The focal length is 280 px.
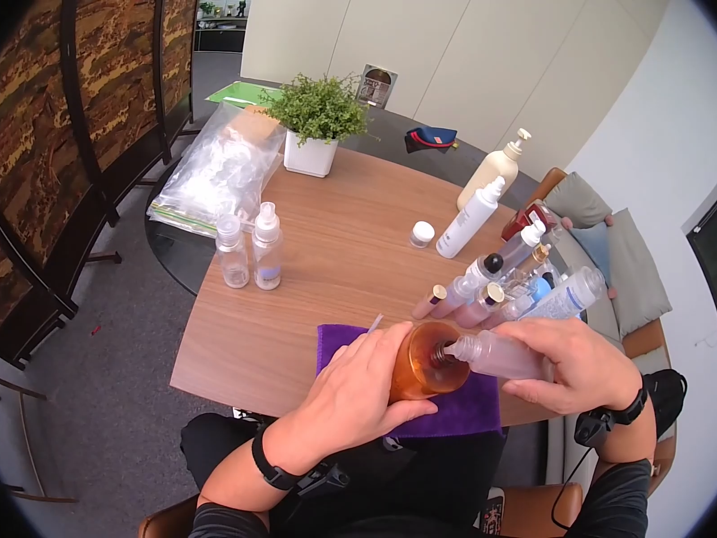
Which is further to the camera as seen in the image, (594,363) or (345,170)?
(345,170)

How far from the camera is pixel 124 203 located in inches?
38.00

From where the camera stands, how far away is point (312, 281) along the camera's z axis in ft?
1.313

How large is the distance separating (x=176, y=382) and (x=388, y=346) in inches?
10.32

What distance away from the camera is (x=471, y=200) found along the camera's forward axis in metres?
0.408

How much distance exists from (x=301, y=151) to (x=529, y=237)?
439mm

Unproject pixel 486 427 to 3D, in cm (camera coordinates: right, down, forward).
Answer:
(19.2, 24.1, 33.4)

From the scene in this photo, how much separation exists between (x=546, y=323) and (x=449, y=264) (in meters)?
0.303

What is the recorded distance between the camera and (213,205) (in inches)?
15.50

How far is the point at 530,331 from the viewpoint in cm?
19.8

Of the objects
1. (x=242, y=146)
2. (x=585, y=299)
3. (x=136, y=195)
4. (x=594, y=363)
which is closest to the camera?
(x=594, y=363)

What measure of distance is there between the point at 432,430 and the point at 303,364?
19.5 cm

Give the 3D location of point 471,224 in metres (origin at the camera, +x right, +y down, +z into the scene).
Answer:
(0.188, -0.074, 0.429)

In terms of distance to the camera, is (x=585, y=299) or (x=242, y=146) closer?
(x=585, y=299)

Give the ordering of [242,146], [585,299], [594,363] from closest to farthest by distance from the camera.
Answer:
[594,363], [585,299], [242,146]

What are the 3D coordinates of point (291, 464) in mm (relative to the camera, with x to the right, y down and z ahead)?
(-66, 190, 212)

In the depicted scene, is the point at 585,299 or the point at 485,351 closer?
the point at 485,351

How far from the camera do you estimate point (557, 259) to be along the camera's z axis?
0.661 m

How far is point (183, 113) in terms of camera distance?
1.220 m

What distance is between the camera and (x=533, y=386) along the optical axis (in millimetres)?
186

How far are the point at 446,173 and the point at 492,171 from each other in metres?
0.268

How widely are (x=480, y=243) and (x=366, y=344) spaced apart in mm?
407

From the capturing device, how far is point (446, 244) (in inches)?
18.96
